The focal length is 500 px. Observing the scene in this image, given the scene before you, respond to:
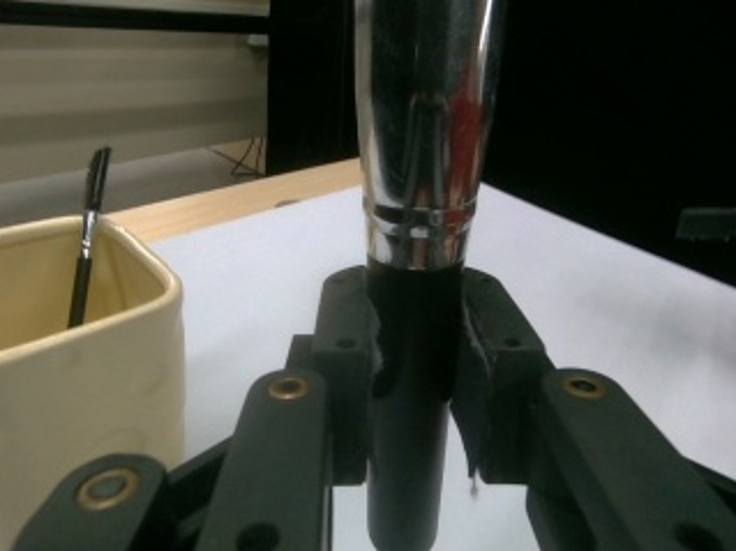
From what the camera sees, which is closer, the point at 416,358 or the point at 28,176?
the point at 416,358

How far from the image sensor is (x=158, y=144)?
63.52 inches

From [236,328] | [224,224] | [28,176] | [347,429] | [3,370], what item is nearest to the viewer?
[347,429]

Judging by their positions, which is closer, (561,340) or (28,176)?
(561,340)

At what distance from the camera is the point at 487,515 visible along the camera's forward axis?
0.839ft

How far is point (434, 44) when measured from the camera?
0.203 ft

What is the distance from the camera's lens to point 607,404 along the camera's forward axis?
64 millimetres

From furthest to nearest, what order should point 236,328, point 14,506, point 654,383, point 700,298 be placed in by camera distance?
point 700,298 > point 654,383 > point 236,328 > point 14,506

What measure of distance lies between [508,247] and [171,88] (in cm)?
139.9

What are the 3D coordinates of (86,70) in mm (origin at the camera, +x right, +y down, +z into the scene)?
(-761, -555, 1333)

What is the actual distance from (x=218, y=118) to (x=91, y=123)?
0.447 metres

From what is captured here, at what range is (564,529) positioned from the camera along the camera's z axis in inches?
2.45

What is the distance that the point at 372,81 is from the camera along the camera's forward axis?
0.213ft

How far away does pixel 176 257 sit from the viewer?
401mm

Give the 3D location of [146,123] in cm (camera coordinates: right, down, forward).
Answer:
(-69.3, -47.6, 154.9)

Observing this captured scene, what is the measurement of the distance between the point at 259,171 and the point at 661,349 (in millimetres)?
1897

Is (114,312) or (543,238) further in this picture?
(543,238)

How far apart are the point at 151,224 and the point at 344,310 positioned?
44.3 cm

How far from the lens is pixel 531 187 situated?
119.4 centimetres

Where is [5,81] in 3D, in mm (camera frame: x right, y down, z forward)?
(-884, -473, 1199)

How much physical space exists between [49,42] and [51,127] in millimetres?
217

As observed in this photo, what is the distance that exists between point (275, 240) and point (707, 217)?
1.175 feet

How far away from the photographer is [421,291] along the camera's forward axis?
0.253 feet
